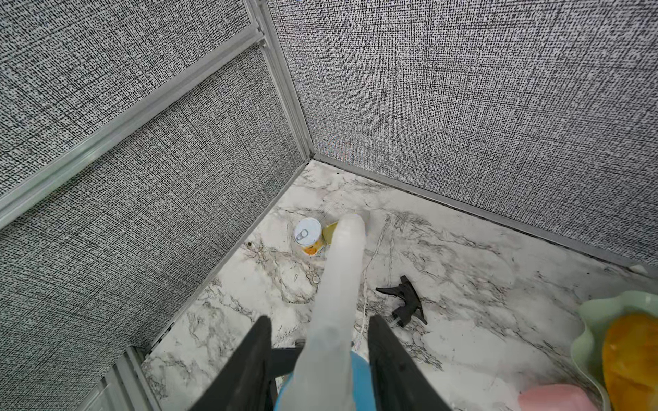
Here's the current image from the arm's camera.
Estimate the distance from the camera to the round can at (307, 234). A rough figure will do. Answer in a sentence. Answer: That's 23 inches.
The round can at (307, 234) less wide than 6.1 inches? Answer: Yes
